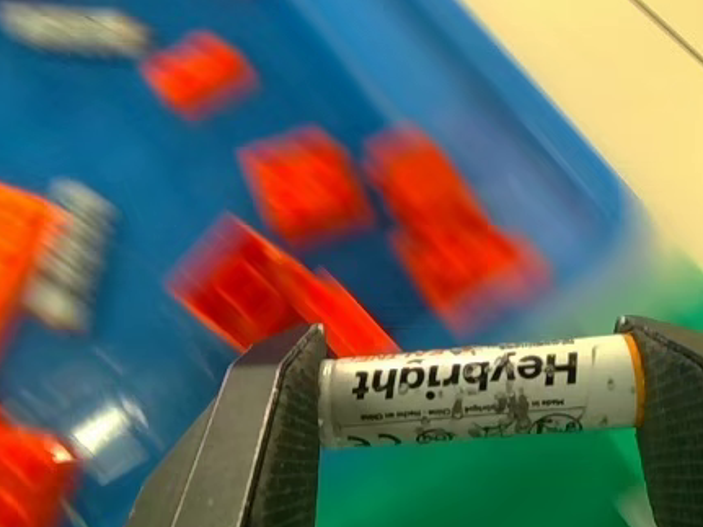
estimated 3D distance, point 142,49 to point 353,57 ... 3 inches
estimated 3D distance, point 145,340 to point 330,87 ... 4 inches
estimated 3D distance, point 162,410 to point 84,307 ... 2 inches
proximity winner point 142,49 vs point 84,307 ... point 84,307
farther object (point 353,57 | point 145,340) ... point 353,57
